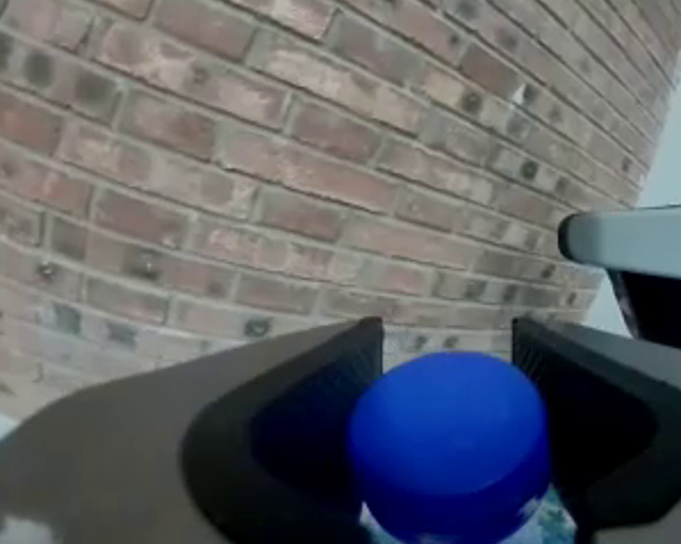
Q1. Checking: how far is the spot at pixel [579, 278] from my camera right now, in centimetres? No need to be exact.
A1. 70 centimetres

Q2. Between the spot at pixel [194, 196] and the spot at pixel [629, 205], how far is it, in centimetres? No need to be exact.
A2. 91 centimetres

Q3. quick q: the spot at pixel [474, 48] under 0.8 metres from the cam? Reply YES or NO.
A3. YES

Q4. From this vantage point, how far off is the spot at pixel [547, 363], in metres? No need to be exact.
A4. 0.08 metres

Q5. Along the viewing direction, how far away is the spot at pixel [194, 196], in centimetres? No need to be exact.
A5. 41 centimetres

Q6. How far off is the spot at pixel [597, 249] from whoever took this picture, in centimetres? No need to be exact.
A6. 13 centimetres

